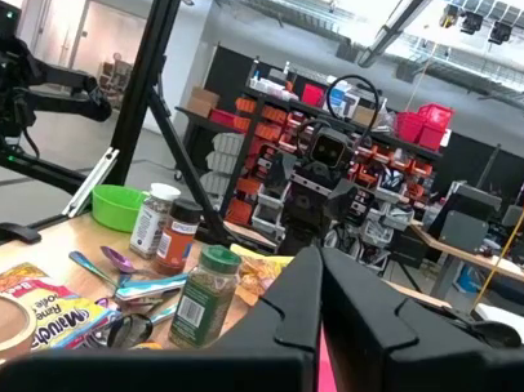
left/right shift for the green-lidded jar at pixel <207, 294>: 82 millimetres to the left
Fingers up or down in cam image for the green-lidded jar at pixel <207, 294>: down
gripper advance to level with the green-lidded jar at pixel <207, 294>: 267 millimetres
